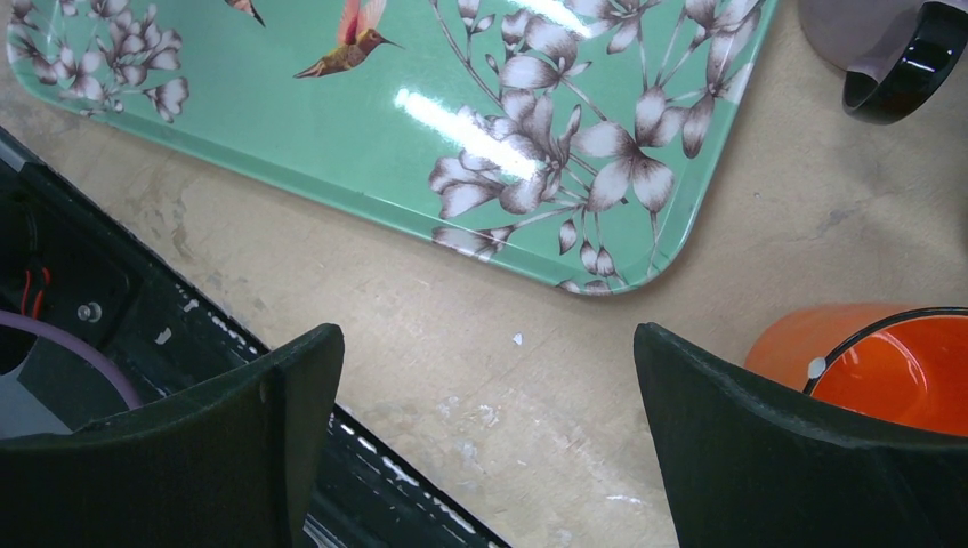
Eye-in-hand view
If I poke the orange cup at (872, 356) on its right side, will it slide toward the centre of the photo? yes
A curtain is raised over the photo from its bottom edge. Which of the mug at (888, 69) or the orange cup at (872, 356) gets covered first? the orange cup
